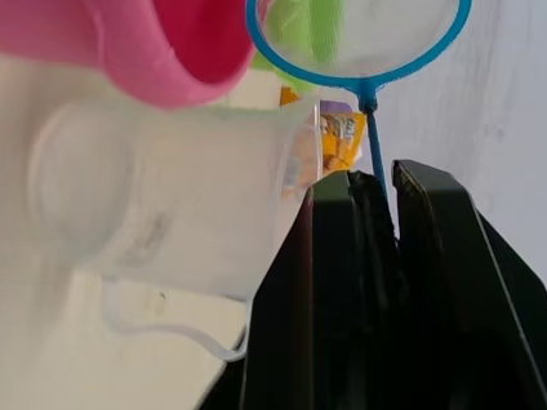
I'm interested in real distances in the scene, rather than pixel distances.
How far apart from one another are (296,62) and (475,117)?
57.0 centimetres

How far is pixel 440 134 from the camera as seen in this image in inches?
26.82

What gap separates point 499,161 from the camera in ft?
2.17

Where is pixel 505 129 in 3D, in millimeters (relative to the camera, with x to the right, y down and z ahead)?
(312, -102, 650)

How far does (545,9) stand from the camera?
599mm

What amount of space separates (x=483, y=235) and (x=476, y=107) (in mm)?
656

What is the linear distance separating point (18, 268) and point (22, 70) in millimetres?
81

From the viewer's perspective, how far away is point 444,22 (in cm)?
16.6

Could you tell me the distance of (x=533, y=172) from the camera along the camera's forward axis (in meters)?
0.65

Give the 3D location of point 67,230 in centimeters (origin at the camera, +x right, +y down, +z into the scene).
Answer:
(-8.6, 1.1, 22.4)

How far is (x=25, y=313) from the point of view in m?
0.23

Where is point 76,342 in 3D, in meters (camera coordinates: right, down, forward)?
(-0.096, 0.068, 0.260)

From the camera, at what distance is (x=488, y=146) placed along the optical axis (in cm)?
66.3

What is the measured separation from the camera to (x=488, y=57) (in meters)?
0.64

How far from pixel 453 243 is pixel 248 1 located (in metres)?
0.13

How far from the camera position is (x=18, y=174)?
0.697ft
